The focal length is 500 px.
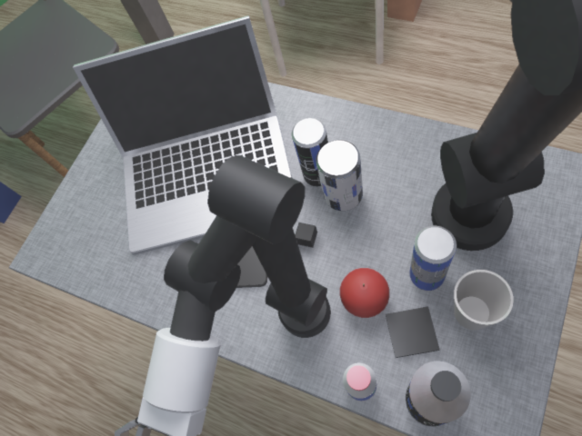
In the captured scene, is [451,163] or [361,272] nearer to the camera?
[451,163]

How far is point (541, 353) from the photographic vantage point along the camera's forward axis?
2.302 ft

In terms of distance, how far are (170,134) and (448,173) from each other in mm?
512

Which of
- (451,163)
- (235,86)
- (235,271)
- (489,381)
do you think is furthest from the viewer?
(235,86)

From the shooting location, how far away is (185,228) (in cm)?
86.2

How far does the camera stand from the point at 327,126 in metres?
0.914

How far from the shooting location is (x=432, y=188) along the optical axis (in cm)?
83.1

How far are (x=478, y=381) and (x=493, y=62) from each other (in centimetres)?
149.9

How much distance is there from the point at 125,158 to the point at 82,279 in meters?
0.236

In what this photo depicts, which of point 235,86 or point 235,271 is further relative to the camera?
point 235,86

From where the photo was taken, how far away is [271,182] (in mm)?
419

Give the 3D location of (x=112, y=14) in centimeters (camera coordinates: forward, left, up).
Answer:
(231.0, 82.1, 93.9)

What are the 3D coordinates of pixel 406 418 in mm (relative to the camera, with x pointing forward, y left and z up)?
(696, -161, -278)

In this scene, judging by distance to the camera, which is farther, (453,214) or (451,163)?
(453,214)

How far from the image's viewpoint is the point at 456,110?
5.926 feet

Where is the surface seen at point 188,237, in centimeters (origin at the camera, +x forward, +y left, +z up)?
(85.4, 17.4, -3.3)

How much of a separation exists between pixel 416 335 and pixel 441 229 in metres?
0.173

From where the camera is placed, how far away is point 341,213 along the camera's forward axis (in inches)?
33.04

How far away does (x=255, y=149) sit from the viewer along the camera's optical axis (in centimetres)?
90.4

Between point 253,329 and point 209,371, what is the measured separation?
230 mm

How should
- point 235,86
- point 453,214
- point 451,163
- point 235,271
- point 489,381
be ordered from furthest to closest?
point 235,86
point 453,214
point 489,381
point 451,163
point 235,271

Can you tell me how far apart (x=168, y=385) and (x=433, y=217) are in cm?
46.9

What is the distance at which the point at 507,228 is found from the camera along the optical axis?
0.750 metres
